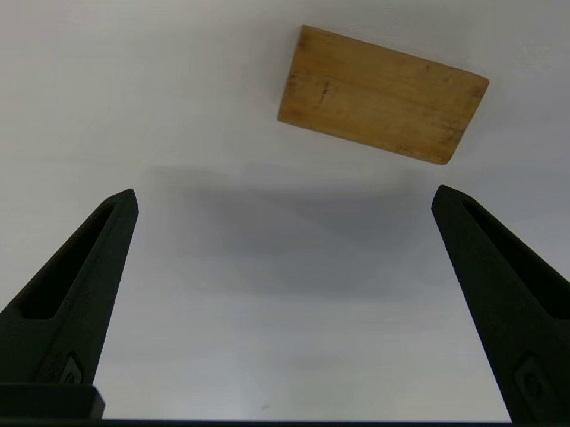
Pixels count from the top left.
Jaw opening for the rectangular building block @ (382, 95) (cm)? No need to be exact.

3 cm

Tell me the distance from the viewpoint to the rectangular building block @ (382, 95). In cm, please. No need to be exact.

13 cm

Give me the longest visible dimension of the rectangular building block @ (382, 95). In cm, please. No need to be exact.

7 cm

